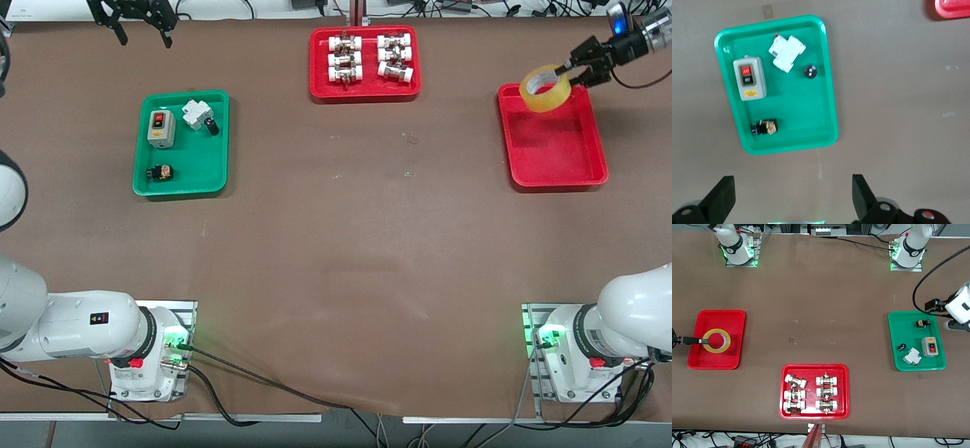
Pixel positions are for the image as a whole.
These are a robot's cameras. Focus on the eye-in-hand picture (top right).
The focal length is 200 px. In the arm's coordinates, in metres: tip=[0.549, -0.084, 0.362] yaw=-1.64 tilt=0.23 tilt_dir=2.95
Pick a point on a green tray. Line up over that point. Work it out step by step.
Green tray: at (826, 111)
Spot straight below the gripper: (807, 83)
Offset right in the image ≈ 0.050 m
Offset up in the image ≈ -0.078 m
Image right, in the arm's axes = (cos(yaw), sin(yaw)) = (cos(-1.64), sin(-1.64)) = (-0.069, -0.998)
Image up, in the arm's axes = (-sin(yaw), cos(yaw)) = (0.998, -0.069)
Move = offset right × image right + offset up × image up = 0.050 × (-0.069, -0.998) + (-0.078) × (0.998, -0.069) = (-0.081, -0.045) m
Target = tip + move = (0.549, -0.084) + (-0.081, -0.045) = (0.468, -0.129) m
Distance to move = √((-0.081)² + (-0.045)²) = 0.093 m
Lined up before the move (within 0.02 m)? 0.093 ≥ 0.02, so no
